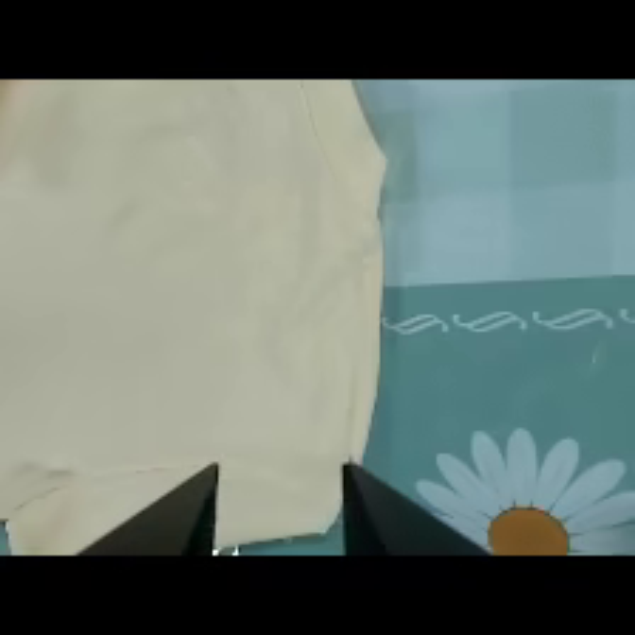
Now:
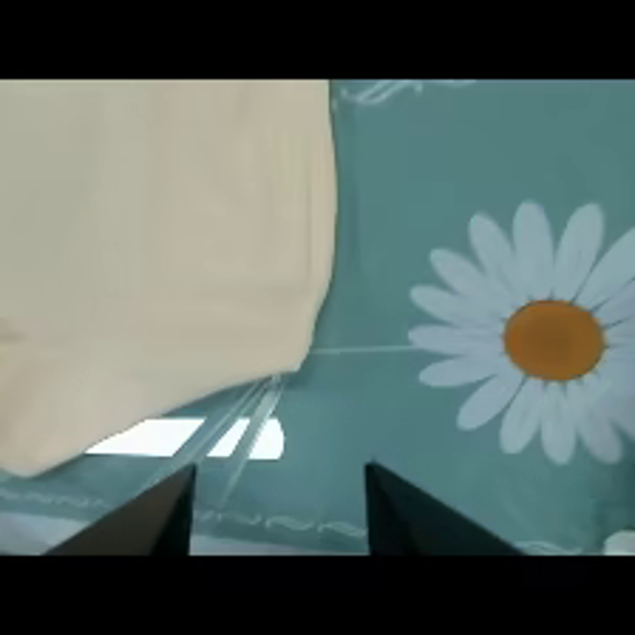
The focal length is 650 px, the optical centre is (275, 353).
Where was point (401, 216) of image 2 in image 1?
[413, 422]
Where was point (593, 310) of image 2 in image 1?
[564, 521]
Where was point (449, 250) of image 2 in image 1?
[450, 455]
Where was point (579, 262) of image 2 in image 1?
[555, 481]
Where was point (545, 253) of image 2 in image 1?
[528, 470]
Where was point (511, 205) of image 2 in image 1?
[504, 429]
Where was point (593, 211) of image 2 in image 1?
[568, 445]
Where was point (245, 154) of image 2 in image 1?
[289, 352]
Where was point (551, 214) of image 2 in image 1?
[535, 441]
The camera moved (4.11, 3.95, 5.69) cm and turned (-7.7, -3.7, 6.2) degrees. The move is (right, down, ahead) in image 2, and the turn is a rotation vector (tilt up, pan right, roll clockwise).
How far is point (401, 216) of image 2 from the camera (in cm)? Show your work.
Same point in image 1: (413, 422)
Lens distortion: small
Without the rotation = (413, 422) rotated by (7.7, 3.7, -6.2) degrees = (459, 317)
Shift in y = 317 - 216 = 101 px
Pixels from centre = 317 - 353 = -36 px
Depth = (focal length × move down - pixels from centre × move ahead) / shift = (650 × 3.95 - (-36) × 5.69) / 101 = (2567.5 - (-204.84)) / 101 = 2772.34 / 101 = 27.4 cm
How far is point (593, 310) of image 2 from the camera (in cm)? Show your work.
Same point in image 1: (564, 521)
Lens distortion: small
Without the rotation = (564, 521) rotated by (7.7, 3.7, -6.2) degrees = (621, 400)
Shift in y = 400 - 310 = 90 px
Pixels from centre = 400 - 353 = 47 px
Depth = (focal length × move down - pixels from centre × move ahead) / shift = (650 × 3.95 - 47 × 5.69) / 90 = (2567.5 - 267.43) / 90 = 2300.07 / 90 = 25.6 cm
